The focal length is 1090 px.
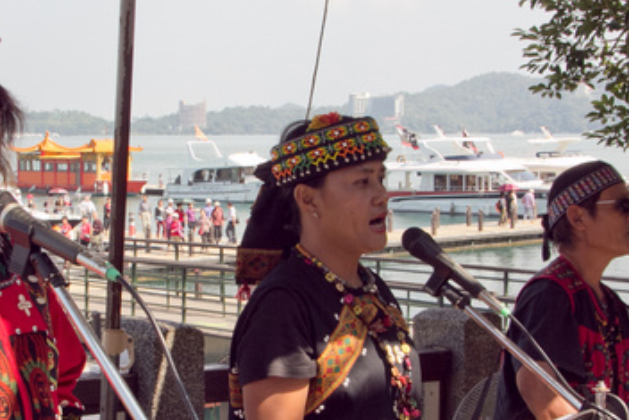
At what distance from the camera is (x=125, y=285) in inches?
72.6

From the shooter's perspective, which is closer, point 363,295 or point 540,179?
point 363,295

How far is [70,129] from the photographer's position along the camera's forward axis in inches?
1041

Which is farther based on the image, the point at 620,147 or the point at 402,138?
the point at 402,138

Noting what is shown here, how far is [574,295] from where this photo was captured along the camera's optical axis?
140 inches

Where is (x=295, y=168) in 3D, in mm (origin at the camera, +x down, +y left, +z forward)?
(-105, 49, 2813)

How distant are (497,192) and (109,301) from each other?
166 ft

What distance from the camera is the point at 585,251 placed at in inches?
147

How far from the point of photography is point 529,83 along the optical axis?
27.8 feet

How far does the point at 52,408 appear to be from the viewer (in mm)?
2131

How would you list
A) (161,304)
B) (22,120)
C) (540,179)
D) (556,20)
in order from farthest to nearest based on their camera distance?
(540,179) > (161,304) > (556,20) > (22,120)

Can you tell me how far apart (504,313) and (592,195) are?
1292 millimetres

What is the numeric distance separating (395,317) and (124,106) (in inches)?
40.8

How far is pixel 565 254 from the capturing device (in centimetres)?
375

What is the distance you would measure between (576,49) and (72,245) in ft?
21.4

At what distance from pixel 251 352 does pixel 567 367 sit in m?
1.21

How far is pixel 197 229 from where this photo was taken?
44.7 metres

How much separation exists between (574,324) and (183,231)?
38802mm

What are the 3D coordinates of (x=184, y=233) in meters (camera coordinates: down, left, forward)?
(0.91, 5.06, 42.55)

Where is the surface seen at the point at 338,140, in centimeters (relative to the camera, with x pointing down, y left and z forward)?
(-18, -6, 279)

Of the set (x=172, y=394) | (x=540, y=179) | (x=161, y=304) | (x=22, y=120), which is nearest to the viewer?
(x=22, y=120)

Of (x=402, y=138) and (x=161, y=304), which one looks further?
(x=402, y=138)

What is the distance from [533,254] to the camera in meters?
39.3
